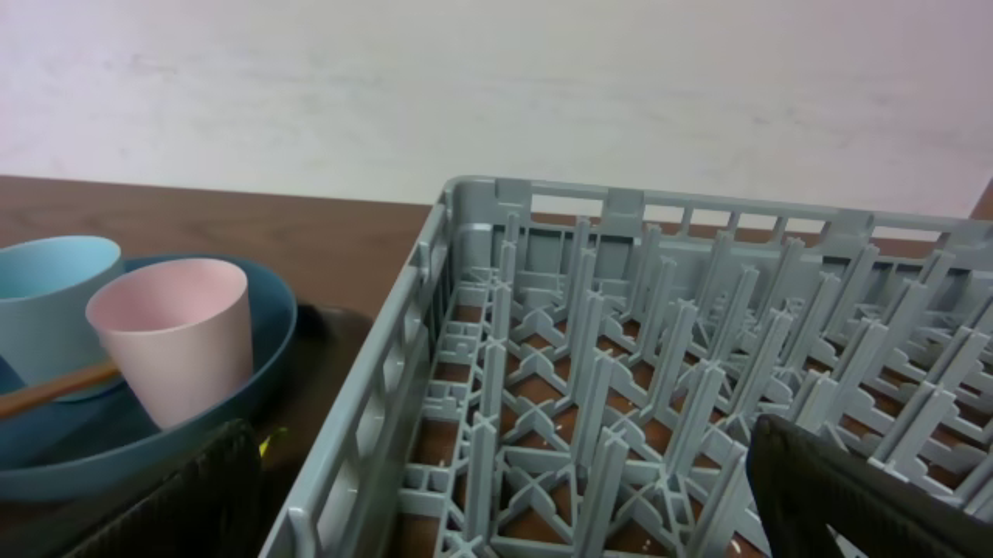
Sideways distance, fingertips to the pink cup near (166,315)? left 19.3 cm
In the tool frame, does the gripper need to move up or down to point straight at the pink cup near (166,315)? down
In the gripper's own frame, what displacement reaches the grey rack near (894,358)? right 29.3 cm, down 13.5 cm, forward 23.8 cm
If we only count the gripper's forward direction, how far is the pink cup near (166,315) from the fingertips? 18.5 cm
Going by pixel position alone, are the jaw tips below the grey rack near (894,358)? yes
